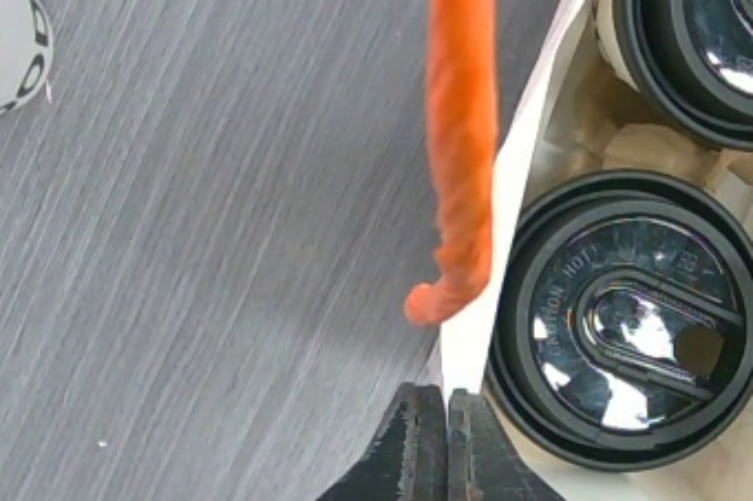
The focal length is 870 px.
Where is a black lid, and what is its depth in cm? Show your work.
Pixel: (630, 343)
Endpoints: (598, 466), (670, 179)
Span in the image = √((670 − 598)² + (466 − 179)²) = 296 px
Physical span ≈ 10.5 cm
Distance = focal length × physical span ÷ span in the image = 870 × 10.5 ÷ 296 = 30.9 cm
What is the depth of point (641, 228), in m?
0.303
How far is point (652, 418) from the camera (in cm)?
30.6
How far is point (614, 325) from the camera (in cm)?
30.3
